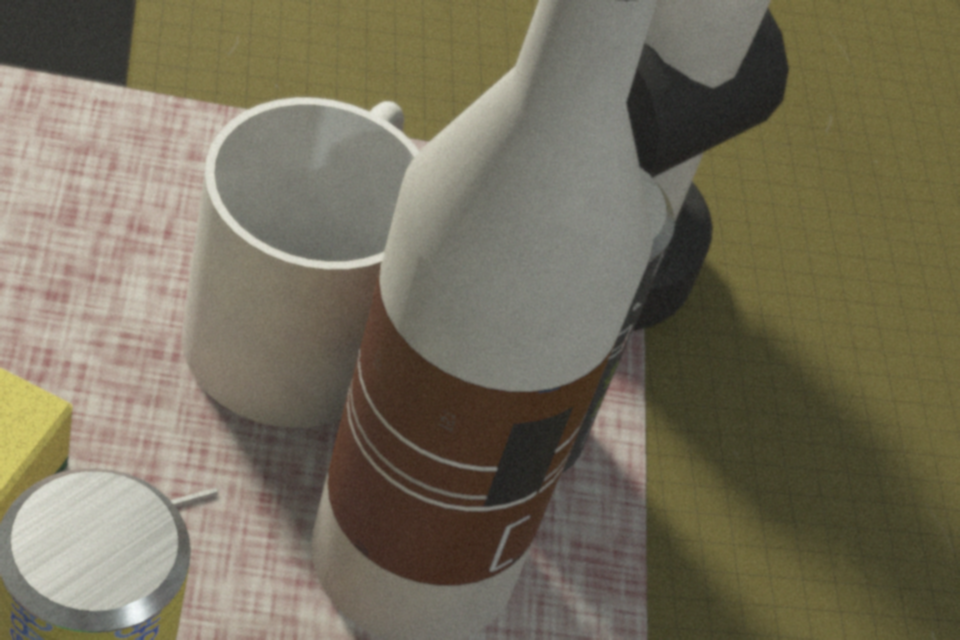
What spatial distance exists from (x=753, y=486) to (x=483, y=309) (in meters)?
0.250

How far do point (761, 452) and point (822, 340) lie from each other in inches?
2.77

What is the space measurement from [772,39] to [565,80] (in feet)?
0.789

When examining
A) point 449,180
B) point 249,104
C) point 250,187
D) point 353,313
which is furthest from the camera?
point 249,104

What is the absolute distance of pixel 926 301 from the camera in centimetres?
86.7

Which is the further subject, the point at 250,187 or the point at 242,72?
the point at 242,72

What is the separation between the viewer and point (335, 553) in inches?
27.26

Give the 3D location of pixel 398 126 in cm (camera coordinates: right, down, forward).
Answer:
(-3.1, -7.4, 77.1)

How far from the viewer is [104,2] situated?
201.3 centimetres

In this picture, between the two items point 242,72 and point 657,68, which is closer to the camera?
point 657,68

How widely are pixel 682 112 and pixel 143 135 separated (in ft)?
0.782

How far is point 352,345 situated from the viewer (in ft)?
2.375

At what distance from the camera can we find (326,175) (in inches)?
29.95

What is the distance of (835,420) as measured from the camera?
813 mm

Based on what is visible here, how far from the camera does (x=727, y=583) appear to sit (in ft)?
2.466

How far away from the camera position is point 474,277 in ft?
1.846

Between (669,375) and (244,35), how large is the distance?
245mm

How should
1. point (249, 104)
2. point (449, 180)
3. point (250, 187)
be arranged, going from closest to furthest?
point (449, 180)
point (250, 187)
point (249, 104)

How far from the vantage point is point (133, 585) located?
54.4cm

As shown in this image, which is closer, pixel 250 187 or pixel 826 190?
pixel 250 187

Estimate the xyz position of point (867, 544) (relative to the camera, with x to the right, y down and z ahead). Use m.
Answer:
(0.150, 0.087, 0.777)

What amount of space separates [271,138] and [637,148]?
13.5 centimetres

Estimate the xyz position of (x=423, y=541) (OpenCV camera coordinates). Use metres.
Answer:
(-0.018, 0.072, 0.656)
